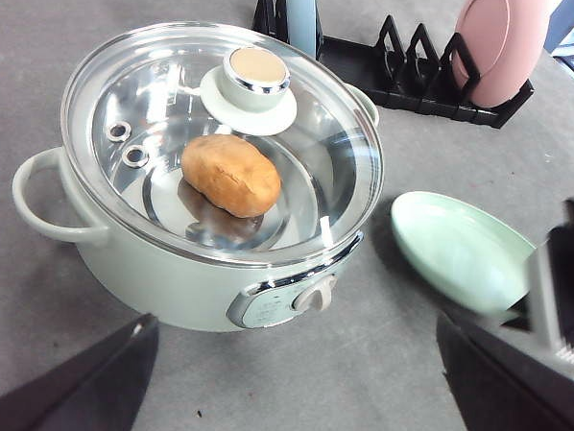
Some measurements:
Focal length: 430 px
Operator: Which of these is closer to the viewer: point (75, 261) or point (455, 156)?
Robot: The closer one is point (75, 261).
Operator: Which one's nearer, point (517, 125) or point (364, 361)?
Robot: Point (364, 361).
Operator: which one closer to camera, point (153, 1) or point (24, 26)?
Robot: The nearer one is point (24, 26).
Operator: Report the depth value at point (442, 117). Give it in inches.
Robot: Looks like 26.6 in.
Operator: Estimate the distance that separates point (517, 125) and point (364, 361). Give it in inches.
Robot: That's roughly 20.9 in.
